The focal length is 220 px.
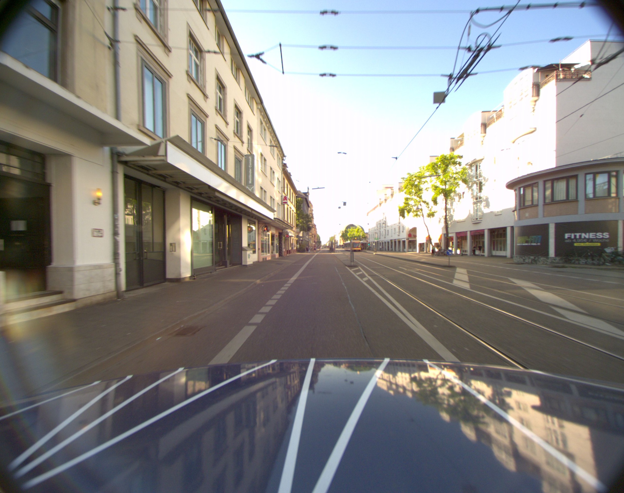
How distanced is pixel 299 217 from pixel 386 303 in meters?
38.3

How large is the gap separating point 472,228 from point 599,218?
16.6 metres

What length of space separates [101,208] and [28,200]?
1127mm

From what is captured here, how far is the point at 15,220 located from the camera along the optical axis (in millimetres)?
4702

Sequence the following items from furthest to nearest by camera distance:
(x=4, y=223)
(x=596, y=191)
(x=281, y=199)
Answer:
1. (x=281, y=199)
2. (x=596, y=191)
3. (x=4, y=223)

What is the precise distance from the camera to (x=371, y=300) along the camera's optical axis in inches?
357

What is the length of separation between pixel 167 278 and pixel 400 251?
56.6 meters

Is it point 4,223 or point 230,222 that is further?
point 230,222

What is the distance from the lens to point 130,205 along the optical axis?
837 cm

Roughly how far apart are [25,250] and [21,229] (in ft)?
1.51

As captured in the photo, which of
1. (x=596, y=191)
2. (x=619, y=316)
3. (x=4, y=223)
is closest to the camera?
(x=4, y=223)

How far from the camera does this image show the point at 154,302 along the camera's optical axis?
6.37 metres

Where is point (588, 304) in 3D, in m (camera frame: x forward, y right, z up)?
(9.02, 11.31, -2.27)

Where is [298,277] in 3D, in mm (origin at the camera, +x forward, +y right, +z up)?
(11876, -788, -1554)

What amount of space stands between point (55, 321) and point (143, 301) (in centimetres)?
192

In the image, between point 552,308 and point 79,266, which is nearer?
point 79,266

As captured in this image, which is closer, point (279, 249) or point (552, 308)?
point (552, 308)

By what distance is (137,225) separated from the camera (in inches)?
281

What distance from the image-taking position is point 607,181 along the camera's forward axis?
524 inches

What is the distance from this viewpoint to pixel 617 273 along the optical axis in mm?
12267

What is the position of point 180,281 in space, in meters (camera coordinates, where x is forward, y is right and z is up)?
(8.47, -5.11, -1.27)

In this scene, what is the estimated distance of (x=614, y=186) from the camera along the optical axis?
1361 centimetres

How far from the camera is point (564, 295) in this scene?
10.9 metres
